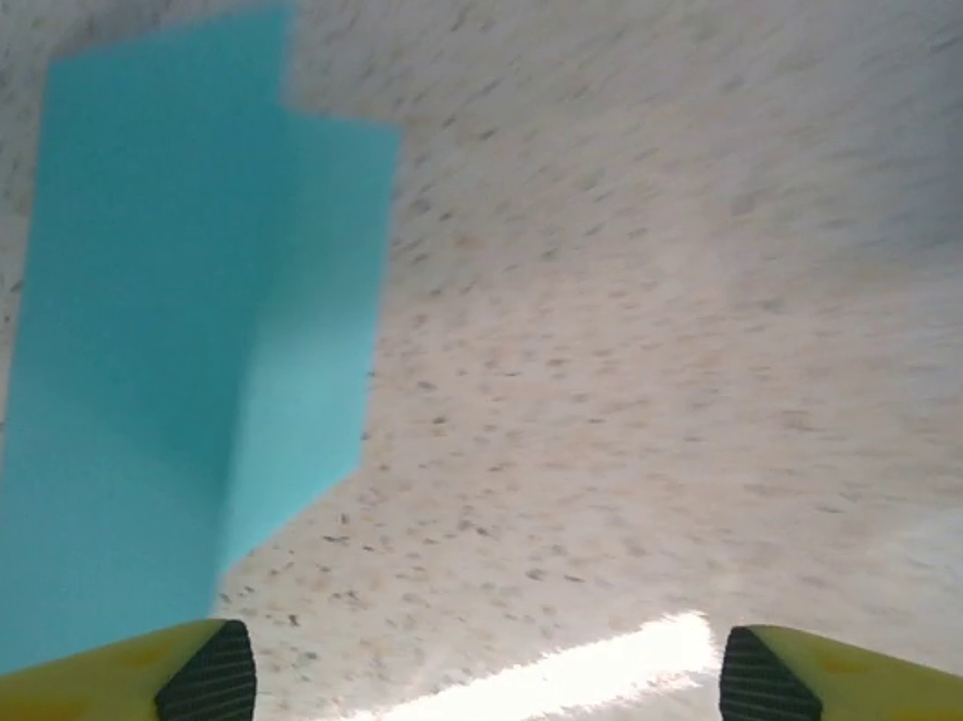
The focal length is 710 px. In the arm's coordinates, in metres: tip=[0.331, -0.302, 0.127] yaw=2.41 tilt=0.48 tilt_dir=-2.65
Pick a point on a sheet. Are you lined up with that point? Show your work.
Sheet: pixel (169, 323)
Going straight down, the gripper lands at: (419, 501)
Gap right in the picture ≈ -0.070 m
Gap up in the picture ≈ 0.050 m
Picture right, in the arm's axes = (cos(yaw), sin(yaw)) = (cos(2.41), sin(2.41)) = (-0.744, 0.668)
Picture up, in the arm's axes = (-sin(yaw), cos(yaw)) = (-0.668, -0.744)
Move = gap right * picture right + gap up * picture up = -0.070 * (-0.744, 0.668) + 0.050 * (-0.668, -0.744) = (0.019, -0.084) m
Target = tip + move = (0.331, -0.302) + (0.019, -0.084) = (0.350, -0.386) m
Distance to move = sqrt(0.019^2 + (-0.084)^2) = 0.086 m
Lined up (within 0.02 m)? 0.086 >= 0.02, so no
